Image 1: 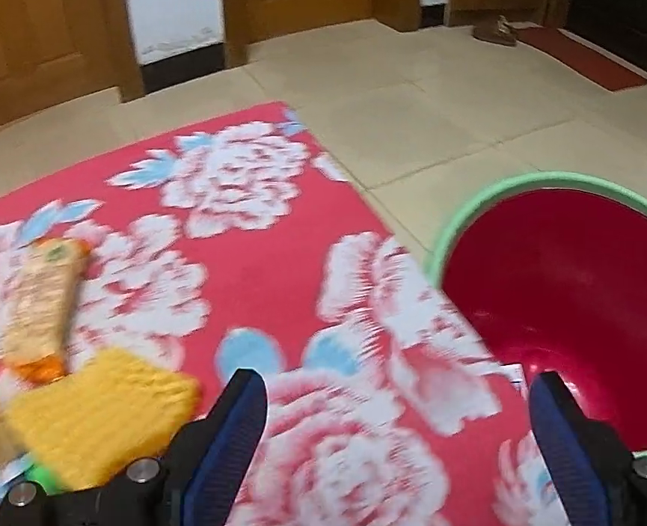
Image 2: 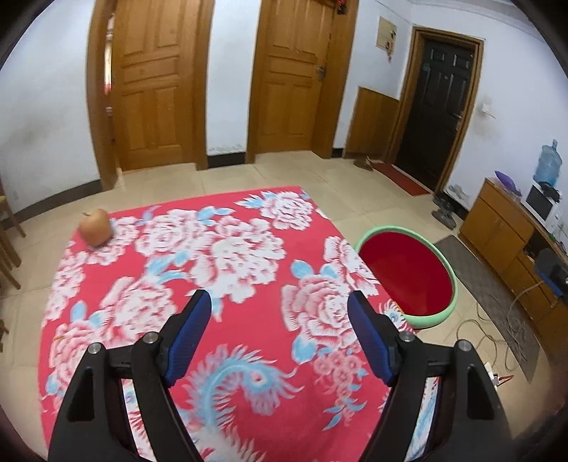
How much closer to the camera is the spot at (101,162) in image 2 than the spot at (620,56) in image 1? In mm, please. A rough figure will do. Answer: 751 mm
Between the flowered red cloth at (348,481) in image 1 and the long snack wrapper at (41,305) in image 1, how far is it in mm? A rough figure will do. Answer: 192 mm
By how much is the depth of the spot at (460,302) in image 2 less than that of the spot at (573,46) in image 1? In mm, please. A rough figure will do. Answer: 1105 mm
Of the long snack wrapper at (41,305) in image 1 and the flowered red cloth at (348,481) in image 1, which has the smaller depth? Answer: the flowered red cloth
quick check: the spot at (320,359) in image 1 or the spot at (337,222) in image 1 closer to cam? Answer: the spot at (320,359) in image 1
